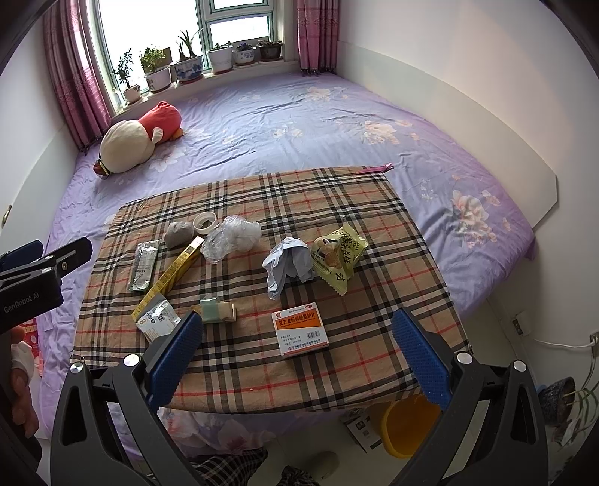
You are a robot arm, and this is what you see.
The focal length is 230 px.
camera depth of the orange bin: 0.562 m.
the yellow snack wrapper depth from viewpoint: 0.254 m.
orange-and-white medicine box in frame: Yes.
